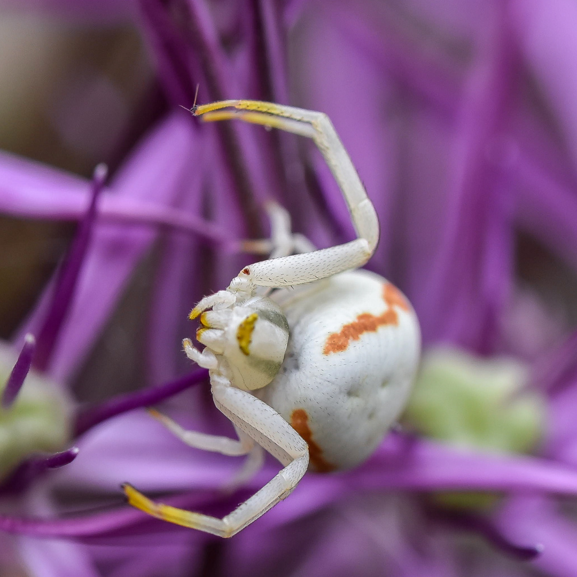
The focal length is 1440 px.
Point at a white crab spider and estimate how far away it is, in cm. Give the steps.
Position in the image: (299, 343)
Edges: (254, 519), (327, 118)
Apparent span = √((327 - 254)² + (519 - 118)²) = 408 px
Real span ≈ 1.5 cm
Depth = focal length · real span / apparent span = 1440 · 1.5 / 408 = 5.3 cm
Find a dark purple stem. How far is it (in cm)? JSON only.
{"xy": [69, 277], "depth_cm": 5.7}
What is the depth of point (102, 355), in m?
0.066
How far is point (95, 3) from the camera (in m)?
0.074
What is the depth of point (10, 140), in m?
0.073
